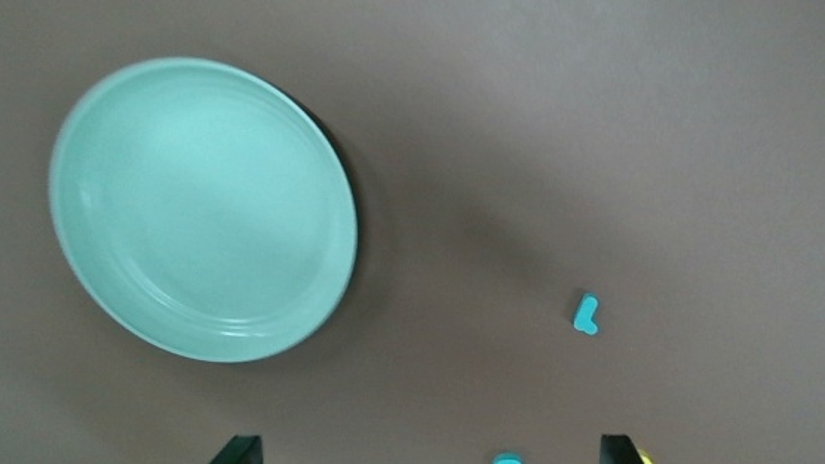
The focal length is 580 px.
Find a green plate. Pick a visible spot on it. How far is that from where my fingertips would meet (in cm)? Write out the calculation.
Where the fingertips would meet: at (432, 447), depth ≈ 16.4 cm
Green plate: at (202, 205), depth ≈ 38.3 cm
Forward = object depth − fingertip depth = 38.3 − 16.4 = 21.9 cm
Right of the fingertips ≈ -16.8 cm
Down from the fingertips ≈ -7.9 cm
Total distance = √(forward² + right² + down²) = √(21.9² + (-16.8)² + (-7.9)²) = 28.7 cm
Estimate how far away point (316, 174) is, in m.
0.370
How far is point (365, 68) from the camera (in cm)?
35.6
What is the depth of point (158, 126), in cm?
36.9
